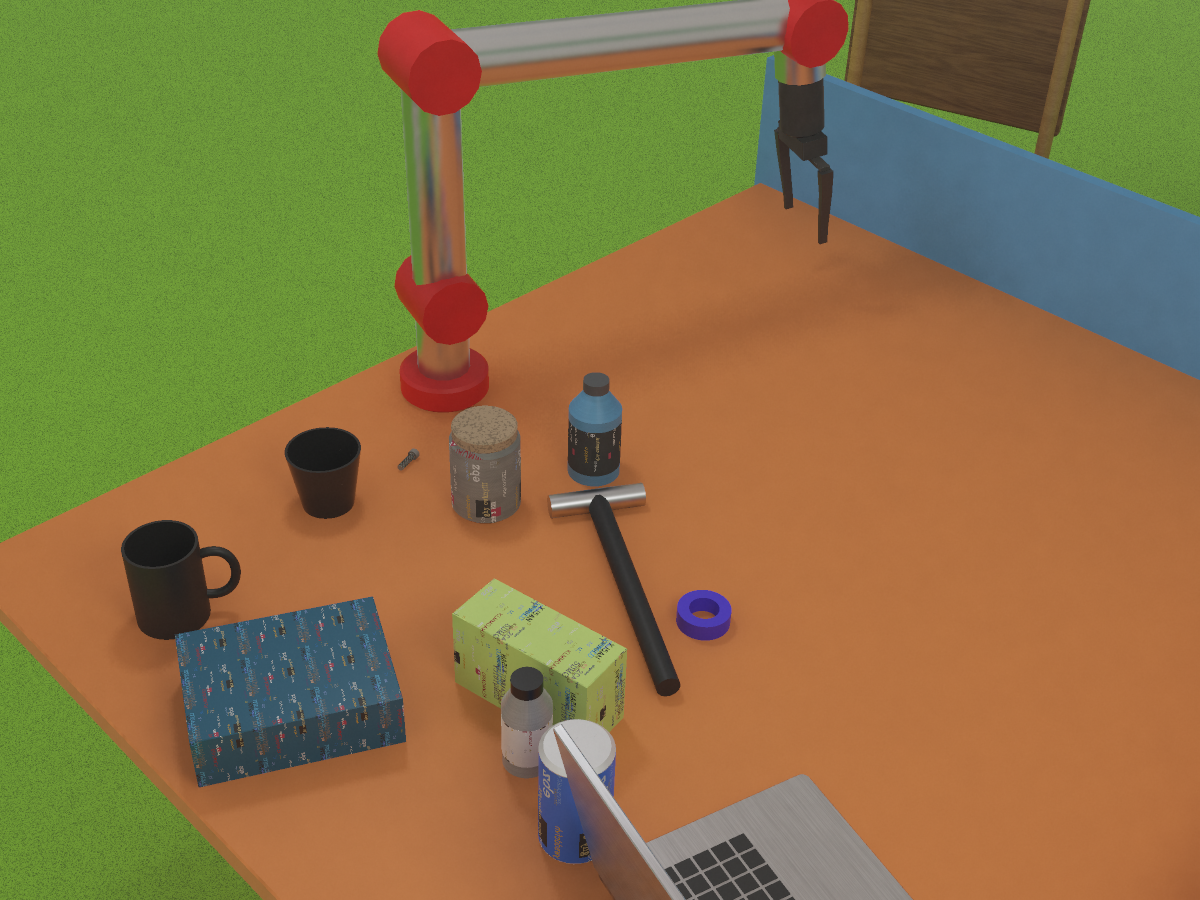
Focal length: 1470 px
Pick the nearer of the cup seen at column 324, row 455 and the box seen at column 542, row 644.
box
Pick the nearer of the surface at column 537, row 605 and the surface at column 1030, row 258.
surface at column 537, row 605
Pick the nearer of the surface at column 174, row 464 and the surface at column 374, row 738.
surface at column 374, row 738
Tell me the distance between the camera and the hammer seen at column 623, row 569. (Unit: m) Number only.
1.58
